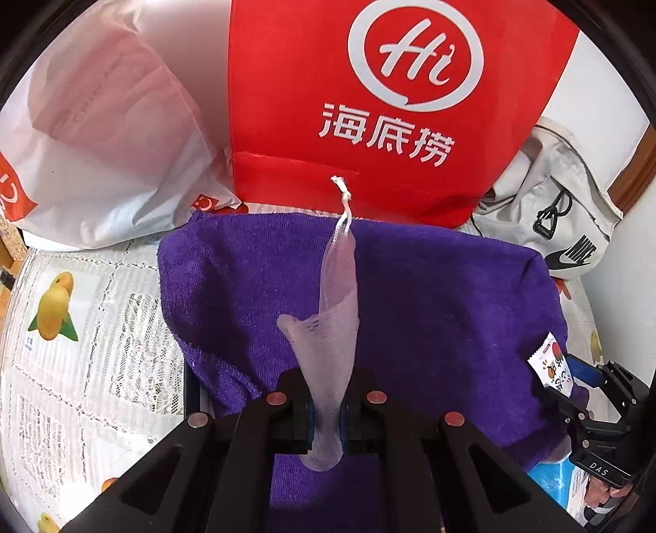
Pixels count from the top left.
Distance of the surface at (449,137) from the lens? Somewhere near 0.140 metres.
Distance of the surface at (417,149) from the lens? Somewhere near 0.152 metres.
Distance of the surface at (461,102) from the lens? Somewhere near 0.114 metres.
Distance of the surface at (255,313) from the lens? Somewhere near 0.159 metres.
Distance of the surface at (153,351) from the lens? Somewhere near 0.134 metres.
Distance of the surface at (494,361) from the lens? Somewhere near 0.173 metres.
